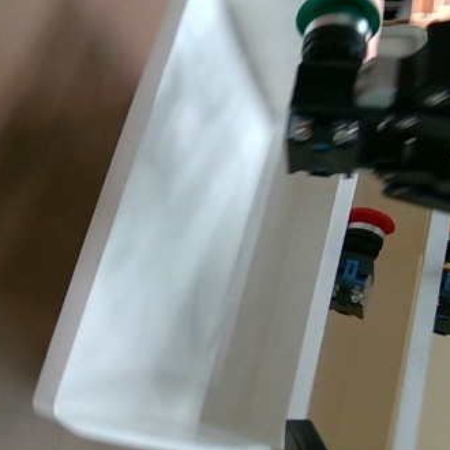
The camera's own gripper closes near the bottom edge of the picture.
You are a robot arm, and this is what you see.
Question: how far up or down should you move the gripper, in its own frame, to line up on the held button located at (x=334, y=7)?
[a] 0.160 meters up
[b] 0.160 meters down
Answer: a

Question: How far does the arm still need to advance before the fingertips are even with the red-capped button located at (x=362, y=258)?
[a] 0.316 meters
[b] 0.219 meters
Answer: b

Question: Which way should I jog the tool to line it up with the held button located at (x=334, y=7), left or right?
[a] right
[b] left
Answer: a

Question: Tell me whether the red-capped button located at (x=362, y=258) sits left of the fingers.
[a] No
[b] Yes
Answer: a

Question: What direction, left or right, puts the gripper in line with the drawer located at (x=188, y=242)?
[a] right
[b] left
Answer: a

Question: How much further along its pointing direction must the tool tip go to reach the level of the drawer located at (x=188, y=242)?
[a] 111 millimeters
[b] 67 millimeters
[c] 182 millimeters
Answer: c

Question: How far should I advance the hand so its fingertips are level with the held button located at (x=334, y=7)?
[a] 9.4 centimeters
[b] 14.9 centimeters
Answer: a

